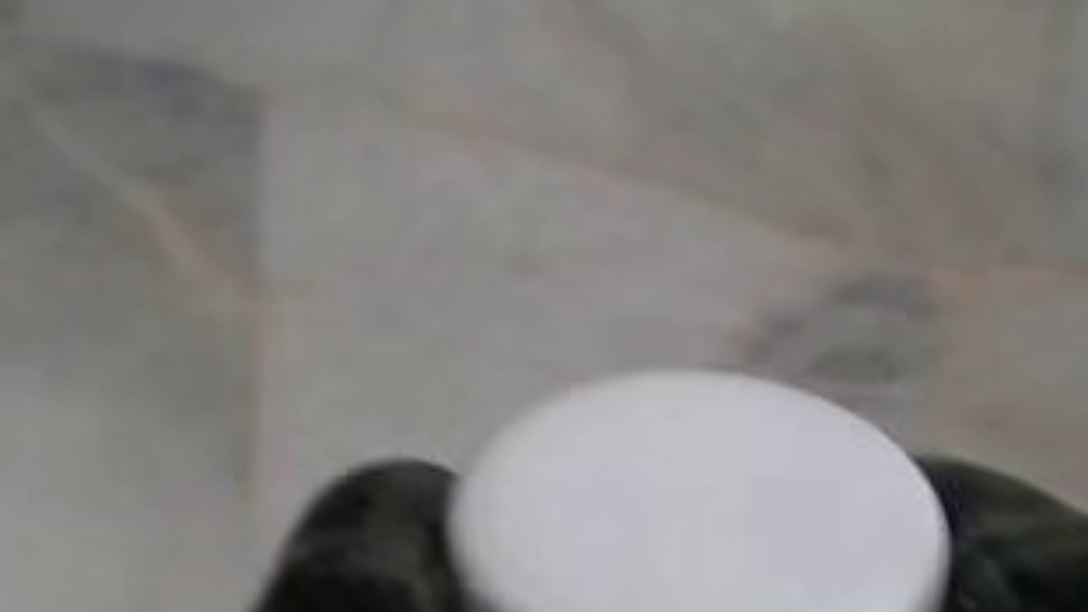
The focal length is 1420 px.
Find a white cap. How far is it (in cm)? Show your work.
Location: (704, 557)
Edges: (470, 610), (939, 610)
Size in the image = 939 - 470 = 469 px
Real size ≈ 2.5 cm
Distance = focal length × real size / size in the image = 1420 × 2.5 / 469 = 7.6 cm
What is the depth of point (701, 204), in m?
0.685
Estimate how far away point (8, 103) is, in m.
0.706
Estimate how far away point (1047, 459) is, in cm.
66.2
